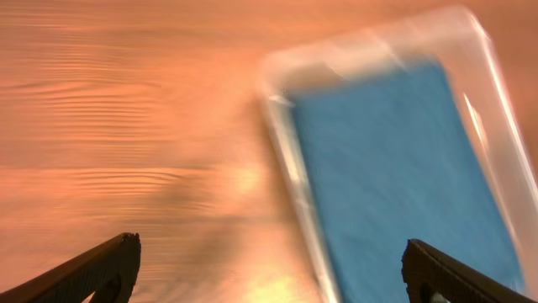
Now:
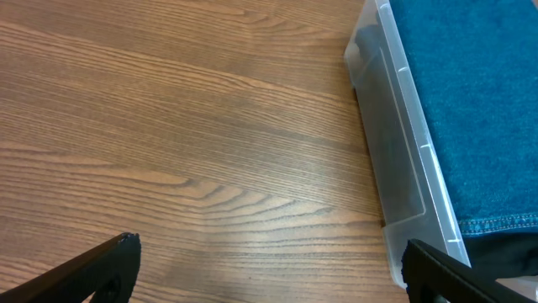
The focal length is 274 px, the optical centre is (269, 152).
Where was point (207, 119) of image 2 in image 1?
[142, 225]
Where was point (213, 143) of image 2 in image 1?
[154, 247]
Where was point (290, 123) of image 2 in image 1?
[223, 207]
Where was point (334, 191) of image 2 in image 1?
[272, 262]
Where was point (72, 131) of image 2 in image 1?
[17, 271]
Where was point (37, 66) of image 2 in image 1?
out of view
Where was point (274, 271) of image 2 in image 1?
out of view
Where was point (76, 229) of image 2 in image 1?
out of view
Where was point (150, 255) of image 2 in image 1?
out of view
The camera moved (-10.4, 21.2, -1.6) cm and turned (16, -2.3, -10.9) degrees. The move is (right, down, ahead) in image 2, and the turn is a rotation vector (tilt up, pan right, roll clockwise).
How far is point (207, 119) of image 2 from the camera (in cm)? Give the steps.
Same point in image 1: (142, 225)
Lens distortion: small
Corrected for the turn = (142, 225) rotated by (-16, 2.3, 10.9) degrees = (122, 285)
Parallax in y = 285 - 119 = 166 px
Pixels from centre = 285 - 152 = 133 px
Depth = (focal length * move down - pixels from centre * move ahead) / parallax = (274 * 21.2 - 133 * (-1.6)) / 166 = (5808.8 - (-212.8)) / 166 = 6021.6 / 166 = 36.3 cm
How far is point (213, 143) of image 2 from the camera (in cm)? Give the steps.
Same point in image 1: (154, 247)
Lens distortion: small
Corrected for the turn = (154, 247) rotated by (-16, 2.3, 10.9) degrees = (126, 314)
Parallax in y = 314 - 143 = 171 px
Pixels from centre = 314 - 152 = 162 px
Depth = (focal length * move down - pixels from centre * move ahead) / parallax = (274 * 21.2 - 162 * (-1.6)) / 171 = (5808.8 - (-259.2)) / 171 = 6068 / 171 = 35.5 cm
